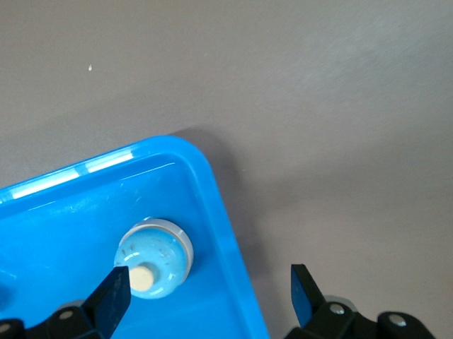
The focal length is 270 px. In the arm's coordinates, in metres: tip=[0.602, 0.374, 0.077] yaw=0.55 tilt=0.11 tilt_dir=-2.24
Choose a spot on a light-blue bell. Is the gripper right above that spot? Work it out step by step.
Light-blue bell: at (154, 258)
Where the gripper would land: (219, 239)
Error right in the image ≈ -0.049 m
Error up in the image ≈ -0.015 m
Image right, in the arm's axes = (cos(yaw), sin(yaw)) = (cos(0.55), sin(0.55)) = (0.853, 0.523)
Image up, in the arm's axes = (-sin(yaw), cos(yaw)) = (-0.523, 0.853)
Move = error right · image right + error up · image up = -0.049 · (0.853, 0.523) + (-0.015) · (-0.523, 0.853) = (-0.034, -0.038) m
Goal = tip + move = (0.602, 0.374) + (-0.034, -0.038) = (0.568, 0.336) m
Distance to move = √((-0.034)² + (-0.038)²) = 0.051 m
Lined up (within 0.02 m)? 0.051 ≥ 0.02, so no
